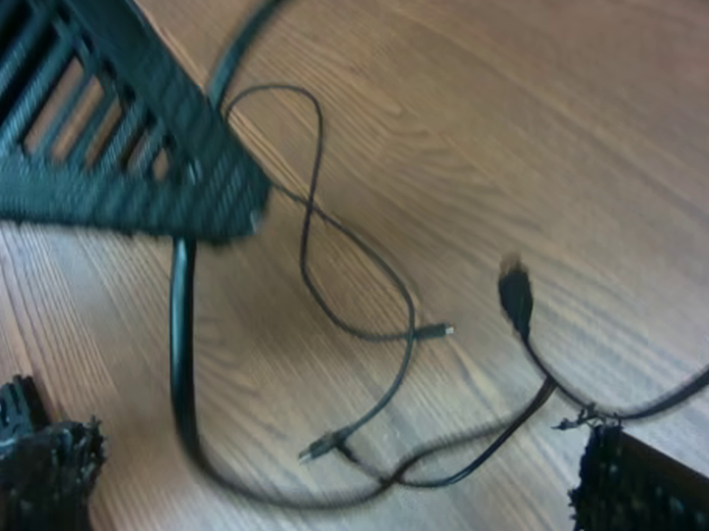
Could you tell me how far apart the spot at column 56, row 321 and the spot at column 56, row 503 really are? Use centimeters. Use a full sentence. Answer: The straight-line distance between the spot at column 56, row 321 and the spot at column 56, row 503 is 56 cm.
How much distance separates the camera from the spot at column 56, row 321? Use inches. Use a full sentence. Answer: In this image, the depth of the spot at column 56, row 321 is roughly 22 in.
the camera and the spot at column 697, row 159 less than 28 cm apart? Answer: No
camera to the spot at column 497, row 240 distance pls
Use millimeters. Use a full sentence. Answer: In this image, the depth of the spot at column 497, row 240 is roughly 436 mm.
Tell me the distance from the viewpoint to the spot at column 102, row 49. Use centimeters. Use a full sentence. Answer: From the viewpoint of this photo, the spot at column 102, row 49 is 8 cm away.
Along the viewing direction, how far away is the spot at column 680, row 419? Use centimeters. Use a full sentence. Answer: In this image, the depth of the spot at column 680, row 419 is roughly 36 cm.
